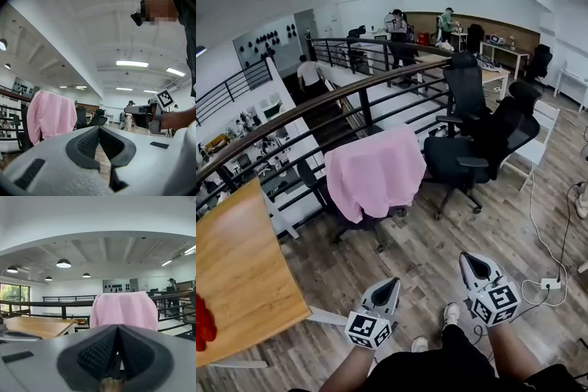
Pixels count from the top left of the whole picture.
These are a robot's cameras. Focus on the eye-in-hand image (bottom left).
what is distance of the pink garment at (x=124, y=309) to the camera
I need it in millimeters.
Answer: 535 millimeters
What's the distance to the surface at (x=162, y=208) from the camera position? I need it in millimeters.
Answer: 1278 millimeters
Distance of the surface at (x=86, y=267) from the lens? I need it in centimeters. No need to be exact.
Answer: 627 centimeters
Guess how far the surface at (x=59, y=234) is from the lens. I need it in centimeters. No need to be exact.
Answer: 158 centimeters
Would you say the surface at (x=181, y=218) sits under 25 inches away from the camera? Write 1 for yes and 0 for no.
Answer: 0
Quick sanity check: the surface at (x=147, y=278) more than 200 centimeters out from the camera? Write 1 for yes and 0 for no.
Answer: 1
